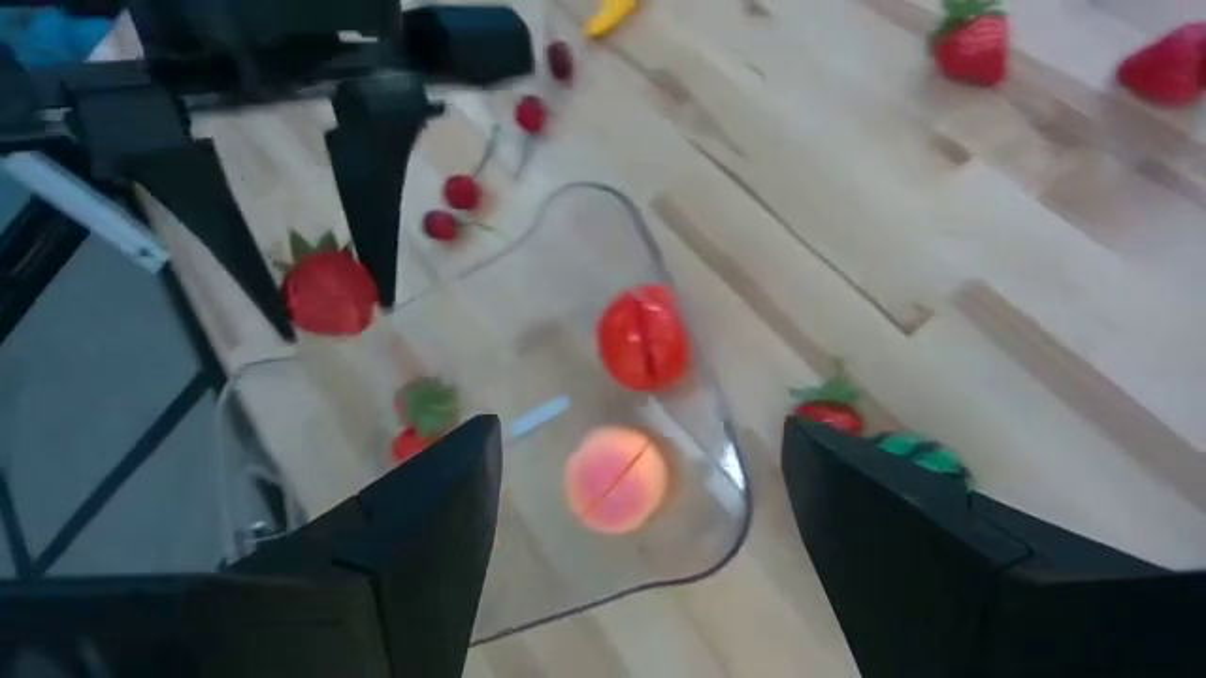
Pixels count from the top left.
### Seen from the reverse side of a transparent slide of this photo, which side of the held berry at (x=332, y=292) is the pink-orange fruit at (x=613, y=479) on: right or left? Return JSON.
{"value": "left"}

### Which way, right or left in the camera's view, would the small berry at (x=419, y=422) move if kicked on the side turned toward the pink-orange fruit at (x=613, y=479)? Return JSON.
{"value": "left"}

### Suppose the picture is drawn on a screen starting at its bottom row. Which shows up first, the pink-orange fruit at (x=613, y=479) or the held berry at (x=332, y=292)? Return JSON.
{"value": "the pink-orange fruit"}

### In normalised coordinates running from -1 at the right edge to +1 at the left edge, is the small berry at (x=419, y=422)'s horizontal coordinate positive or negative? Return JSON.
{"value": "positive"}

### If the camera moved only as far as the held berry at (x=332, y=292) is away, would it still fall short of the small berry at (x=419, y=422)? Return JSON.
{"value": "yes"}

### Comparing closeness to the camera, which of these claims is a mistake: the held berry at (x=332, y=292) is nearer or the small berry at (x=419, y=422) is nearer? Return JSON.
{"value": "the small berry is nearer"}

